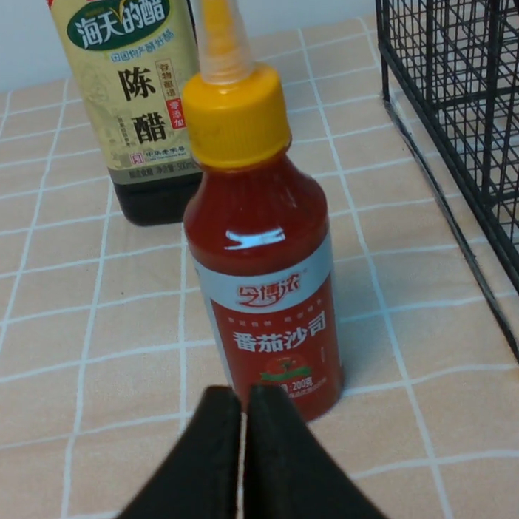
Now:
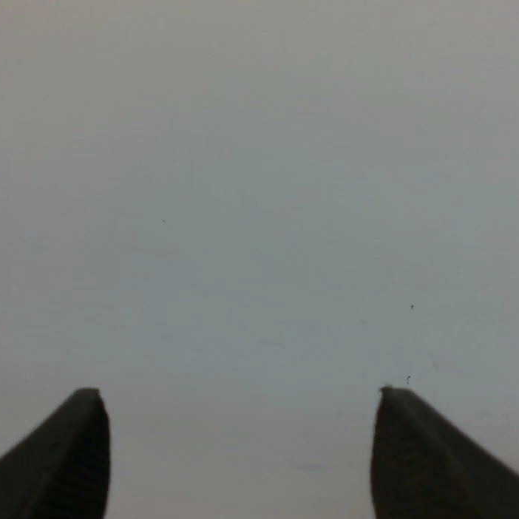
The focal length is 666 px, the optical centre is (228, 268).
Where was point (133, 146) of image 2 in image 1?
out of view
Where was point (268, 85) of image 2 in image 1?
out of view
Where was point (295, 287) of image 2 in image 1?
out of view
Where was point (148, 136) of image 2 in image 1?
out of view
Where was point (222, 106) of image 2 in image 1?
out of view
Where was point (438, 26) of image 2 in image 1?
out of view
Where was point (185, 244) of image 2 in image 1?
out of view
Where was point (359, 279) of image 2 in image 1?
out of view
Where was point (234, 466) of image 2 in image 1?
out of view
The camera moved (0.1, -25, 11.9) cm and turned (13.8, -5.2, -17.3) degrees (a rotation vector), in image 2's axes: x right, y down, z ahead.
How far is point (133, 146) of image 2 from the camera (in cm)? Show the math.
Same point in image 1: out of view, so can't triangulate
Depth by eye ≈ 35.1 cm
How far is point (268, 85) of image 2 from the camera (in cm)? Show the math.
Same point in image 1: out of view, so can't triangulate
Depth by eye ≈ 32.7 cm
